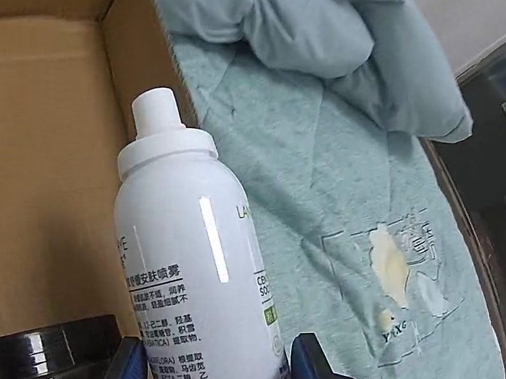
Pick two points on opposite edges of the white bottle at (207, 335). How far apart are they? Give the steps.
Actual span ≈ 3.8 cm
Edges: (147, 351), (275, 318)
Span in the image = √((275 − 147)² + (351 − 318)²) = 132 px
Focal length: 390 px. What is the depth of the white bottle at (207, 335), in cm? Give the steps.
Distance = focal length × actual span ÷ span in the image = 390 × 3.8 ÷ 132 = 11.2 cm
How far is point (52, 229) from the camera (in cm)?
20.6
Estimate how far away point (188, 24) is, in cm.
29.7
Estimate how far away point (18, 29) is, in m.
0.230
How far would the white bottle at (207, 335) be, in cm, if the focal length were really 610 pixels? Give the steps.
Distance = focal length × actual span ÷ span in the image = 610 × 3.8 ÷ 132 = 17.6 cm
